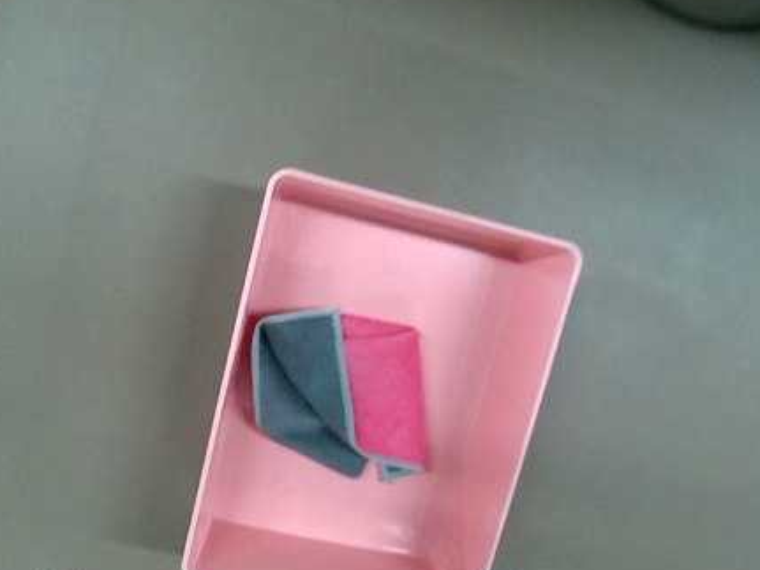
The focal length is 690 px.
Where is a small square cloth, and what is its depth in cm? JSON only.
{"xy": [344, 392], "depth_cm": 58.7}
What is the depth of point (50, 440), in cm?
59.6
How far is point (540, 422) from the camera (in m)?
0.638
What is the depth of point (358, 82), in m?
0.572
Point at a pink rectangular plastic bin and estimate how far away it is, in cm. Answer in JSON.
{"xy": [528, 378], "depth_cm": 55.7}
